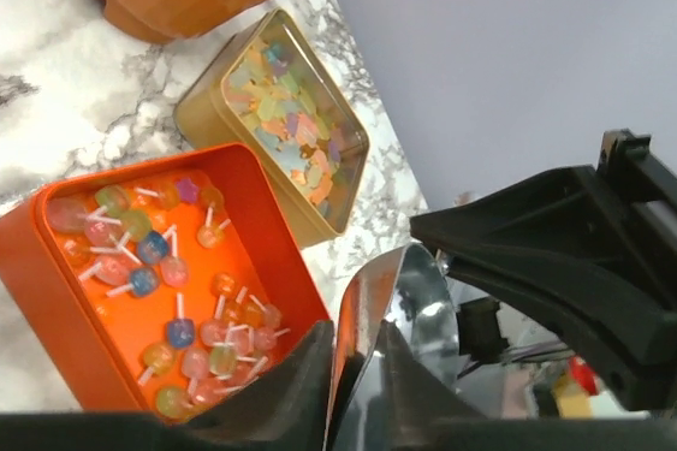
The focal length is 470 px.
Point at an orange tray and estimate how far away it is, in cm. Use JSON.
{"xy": [94, 334], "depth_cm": 24.3}
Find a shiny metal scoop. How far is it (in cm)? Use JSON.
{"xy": [399, 289], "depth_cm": 16.2}
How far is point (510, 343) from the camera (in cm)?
59.1
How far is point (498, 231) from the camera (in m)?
0.208
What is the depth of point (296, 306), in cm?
42.3
